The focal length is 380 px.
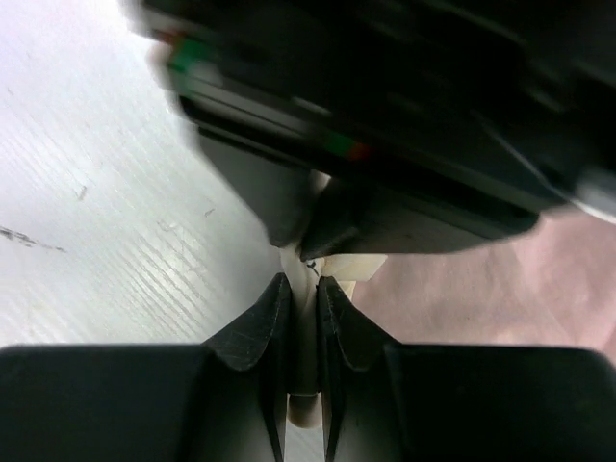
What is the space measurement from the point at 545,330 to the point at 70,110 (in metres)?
0.219

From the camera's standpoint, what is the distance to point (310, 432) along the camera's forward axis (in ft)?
0.516

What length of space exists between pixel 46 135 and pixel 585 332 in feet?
0.798

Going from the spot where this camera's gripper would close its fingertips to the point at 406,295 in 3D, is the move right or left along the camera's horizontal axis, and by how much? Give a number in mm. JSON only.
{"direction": "right", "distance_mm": 46}

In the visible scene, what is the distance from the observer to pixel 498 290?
0.166m

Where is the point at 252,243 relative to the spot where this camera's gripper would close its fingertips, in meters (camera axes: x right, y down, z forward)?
(-0.019, -0.013, 0.003)

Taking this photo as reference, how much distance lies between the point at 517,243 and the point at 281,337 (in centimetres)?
12.3

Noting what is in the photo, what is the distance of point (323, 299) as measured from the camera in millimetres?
113

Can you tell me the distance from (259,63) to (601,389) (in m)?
0.045

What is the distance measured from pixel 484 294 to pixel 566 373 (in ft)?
0.477

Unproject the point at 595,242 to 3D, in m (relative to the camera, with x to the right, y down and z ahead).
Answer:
(0.132, 0.006, 0.171)

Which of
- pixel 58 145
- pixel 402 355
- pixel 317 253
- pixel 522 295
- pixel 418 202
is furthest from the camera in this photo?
pixel 522 295

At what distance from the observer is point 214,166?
2.91 inches

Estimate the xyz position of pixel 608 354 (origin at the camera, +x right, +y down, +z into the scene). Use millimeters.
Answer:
(140, 58, 173)

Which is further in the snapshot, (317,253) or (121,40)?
(121,40)

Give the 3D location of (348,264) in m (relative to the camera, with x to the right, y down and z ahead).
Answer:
(0.016, 0.013, 0.140)

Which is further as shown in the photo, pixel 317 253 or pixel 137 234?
pixel 137 234

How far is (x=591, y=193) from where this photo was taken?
0.052 metres

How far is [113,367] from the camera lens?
33 millimetres

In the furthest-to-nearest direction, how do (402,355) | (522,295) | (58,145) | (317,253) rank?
(522,295), (58,145), (317,253), (402,355)

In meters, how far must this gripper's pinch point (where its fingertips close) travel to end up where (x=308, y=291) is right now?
0.016

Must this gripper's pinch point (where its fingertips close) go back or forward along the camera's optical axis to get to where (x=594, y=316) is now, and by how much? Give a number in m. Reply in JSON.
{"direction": "forward", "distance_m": 0.023}

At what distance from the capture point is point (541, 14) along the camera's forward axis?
0.042 metres

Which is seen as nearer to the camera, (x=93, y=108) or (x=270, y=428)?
(x=270, y=428)

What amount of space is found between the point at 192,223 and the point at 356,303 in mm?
75

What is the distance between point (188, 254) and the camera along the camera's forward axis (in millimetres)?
150

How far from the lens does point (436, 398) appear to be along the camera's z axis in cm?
3.1
